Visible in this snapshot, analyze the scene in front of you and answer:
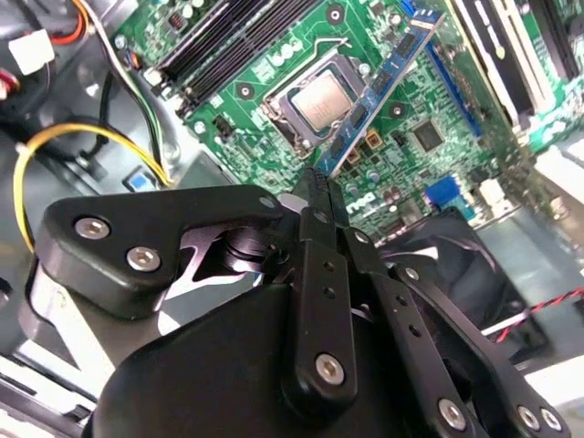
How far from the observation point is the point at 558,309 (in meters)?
0.165

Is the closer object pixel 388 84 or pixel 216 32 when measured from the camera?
pixel 388 84

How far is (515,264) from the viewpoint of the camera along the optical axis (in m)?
0.212

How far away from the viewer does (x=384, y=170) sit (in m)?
0.275

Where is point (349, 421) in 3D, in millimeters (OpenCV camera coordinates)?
(11, 37, 66)

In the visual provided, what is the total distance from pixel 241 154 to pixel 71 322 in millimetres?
212

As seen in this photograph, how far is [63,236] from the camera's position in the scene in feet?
0.228

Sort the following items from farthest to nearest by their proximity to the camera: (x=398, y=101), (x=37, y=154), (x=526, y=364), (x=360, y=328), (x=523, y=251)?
(x=37, y=154)
(x=398, y=101)
(x=523, y=251)
(x=526, y=364)
(x=360, y=328)

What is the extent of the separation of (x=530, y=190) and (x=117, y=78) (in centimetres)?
27.6

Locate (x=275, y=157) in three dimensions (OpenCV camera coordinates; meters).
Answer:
(-0.012, -0.044, 0.273)

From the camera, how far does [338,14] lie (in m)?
0.222

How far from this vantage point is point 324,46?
0.231 m

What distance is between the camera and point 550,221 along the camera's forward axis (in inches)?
8.49

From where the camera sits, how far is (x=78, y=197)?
0.263 feet

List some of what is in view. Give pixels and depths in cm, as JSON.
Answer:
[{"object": "processor socket", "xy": [319, 101], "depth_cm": 24.4}]

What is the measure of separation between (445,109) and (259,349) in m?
0.234

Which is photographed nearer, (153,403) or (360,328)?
(153,403)
